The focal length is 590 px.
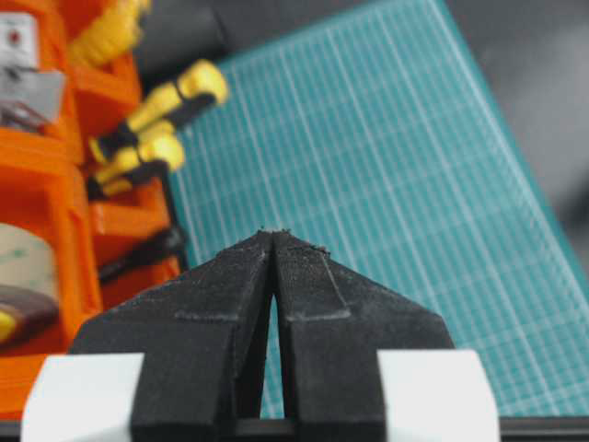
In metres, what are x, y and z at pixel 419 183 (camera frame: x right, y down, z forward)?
(0.113, -0.028, 0.488)

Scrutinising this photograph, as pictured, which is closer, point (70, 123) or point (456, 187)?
point (70, 123)

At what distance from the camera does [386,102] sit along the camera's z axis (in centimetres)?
52.1

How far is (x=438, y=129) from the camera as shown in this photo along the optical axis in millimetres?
500

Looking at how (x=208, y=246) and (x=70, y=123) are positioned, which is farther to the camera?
(x=208, y=246)

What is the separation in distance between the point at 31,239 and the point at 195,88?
14.5 centimetres

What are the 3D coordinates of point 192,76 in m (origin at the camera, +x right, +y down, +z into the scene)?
(-0.053, -0.082, 0.344)

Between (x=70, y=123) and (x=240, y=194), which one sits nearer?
(x=70, y=123)

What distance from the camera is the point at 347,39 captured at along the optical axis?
1.823 feet

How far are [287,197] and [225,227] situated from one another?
61 mm

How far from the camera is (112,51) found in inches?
16.07

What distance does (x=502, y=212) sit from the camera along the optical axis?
1.517 feet

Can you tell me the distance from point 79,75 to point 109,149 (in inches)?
2.21

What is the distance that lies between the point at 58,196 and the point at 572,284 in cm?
36.3

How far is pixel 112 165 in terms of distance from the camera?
36.0 cm

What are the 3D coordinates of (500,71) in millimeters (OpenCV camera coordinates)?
(187, -126, 505)

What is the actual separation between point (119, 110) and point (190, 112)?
8.0 cm

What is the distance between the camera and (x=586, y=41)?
49.3cm

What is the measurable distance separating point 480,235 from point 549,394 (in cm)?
12.6

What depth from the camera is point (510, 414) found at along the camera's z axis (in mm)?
415

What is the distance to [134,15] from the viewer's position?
40.0 centimetres
